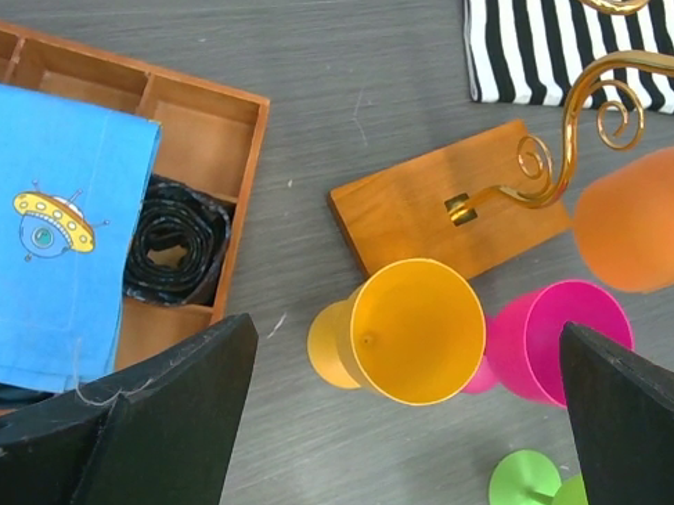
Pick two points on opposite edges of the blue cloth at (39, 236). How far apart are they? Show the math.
Actual size ≈ 17.9 cm
Edges: (10, 383), (67, 99)
Size in the image = sqrt((67 - 10)^2 + (383 - 99)^2) = 290 px
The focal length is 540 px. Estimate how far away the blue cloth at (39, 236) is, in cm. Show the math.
Depth = focal length * actual size / size in the image = 540 * 17.9 / 290 = 33.3 cm
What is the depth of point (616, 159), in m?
0.591
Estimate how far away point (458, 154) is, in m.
0.504
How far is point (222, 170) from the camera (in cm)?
44.7
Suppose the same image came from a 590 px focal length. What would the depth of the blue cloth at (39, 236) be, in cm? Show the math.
Depth = focal length * actual size / size in the image = 590 * 17.9 / 290 = 36.4 cm
